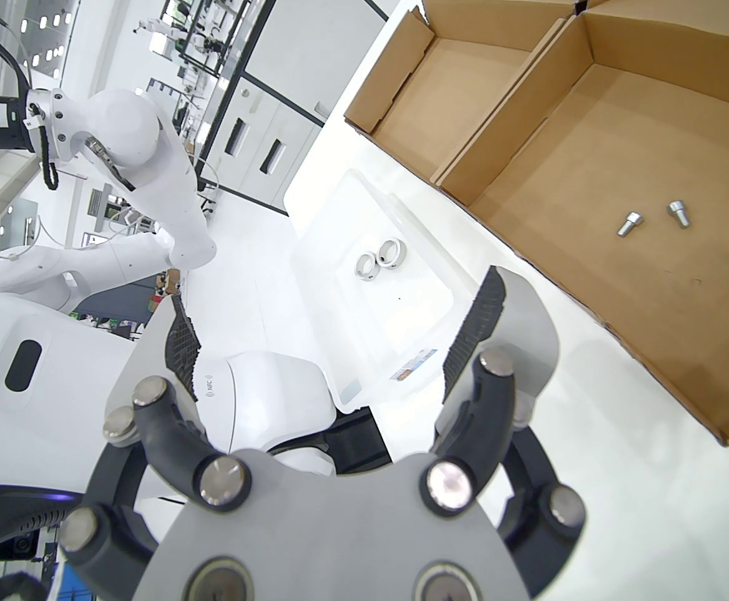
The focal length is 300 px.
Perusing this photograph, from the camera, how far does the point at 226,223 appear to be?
12.922 feet

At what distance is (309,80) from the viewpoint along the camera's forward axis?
85.9 cm

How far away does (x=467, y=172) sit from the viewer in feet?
1.15

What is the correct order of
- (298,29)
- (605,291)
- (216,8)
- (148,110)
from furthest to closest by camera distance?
(216,8) → (298,29) → (148,110) → (605,291)

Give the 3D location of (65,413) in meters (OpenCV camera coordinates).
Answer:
(-0.344, 0.132, 0.309)

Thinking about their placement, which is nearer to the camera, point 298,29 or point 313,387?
point 313,387

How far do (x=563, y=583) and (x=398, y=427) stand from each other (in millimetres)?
212

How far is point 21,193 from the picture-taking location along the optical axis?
435.9 centimetres

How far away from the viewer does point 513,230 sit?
34.3 cm

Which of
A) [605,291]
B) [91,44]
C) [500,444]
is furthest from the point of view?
[91,44]

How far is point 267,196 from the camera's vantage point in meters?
1.07

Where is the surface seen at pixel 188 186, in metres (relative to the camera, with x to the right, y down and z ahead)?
(-0.267, -0.169, 0.409)

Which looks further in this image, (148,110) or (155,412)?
(148,110)

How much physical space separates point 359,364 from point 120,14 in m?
7.30

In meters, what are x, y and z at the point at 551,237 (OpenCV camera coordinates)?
(0.190, -0.065, 0.314)

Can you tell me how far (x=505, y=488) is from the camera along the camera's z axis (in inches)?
11.79

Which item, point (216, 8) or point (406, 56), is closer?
point (406, 56)

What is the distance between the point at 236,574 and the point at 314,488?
18 millimetres

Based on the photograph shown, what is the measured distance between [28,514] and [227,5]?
4280mm

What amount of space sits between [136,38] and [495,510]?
7458 mm

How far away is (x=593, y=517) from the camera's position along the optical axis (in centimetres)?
25.1

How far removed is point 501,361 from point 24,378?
47.7 cm

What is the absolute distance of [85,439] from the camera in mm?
316
